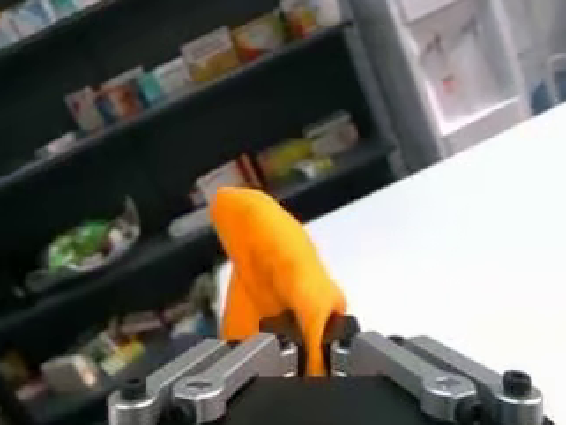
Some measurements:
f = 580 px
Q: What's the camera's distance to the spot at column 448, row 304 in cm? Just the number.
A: 43
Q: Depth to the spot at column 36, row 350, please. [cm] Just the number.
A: 202
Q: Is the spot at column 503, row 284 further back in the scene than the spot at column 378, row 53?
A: No
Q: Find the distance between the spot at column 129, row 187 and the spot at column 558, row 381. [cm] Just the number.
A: 166
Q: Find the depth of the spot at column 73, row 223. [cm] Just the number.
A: 187
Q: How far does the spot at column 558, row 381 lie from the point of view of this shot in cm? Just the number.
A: 34
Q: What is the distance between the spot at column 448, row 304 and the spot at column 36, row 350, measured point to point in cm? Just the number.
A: 191
